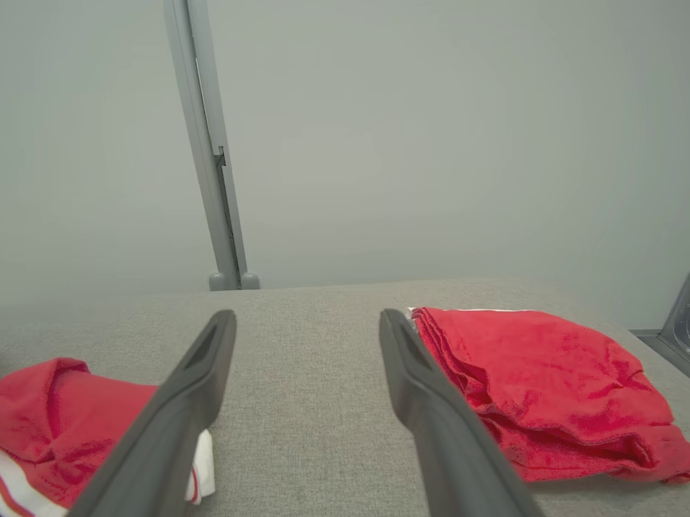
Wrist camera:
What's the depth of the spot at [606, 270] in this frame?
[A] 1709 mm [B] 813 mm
B
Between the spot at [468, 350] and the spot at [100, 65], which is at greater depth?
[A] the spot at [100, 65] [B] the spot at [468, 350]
A
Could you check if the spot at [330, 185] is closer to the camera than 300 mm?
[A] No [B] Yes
A
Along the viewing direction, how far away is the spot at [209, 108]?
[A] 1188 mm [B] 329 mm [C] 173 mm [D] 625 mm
D
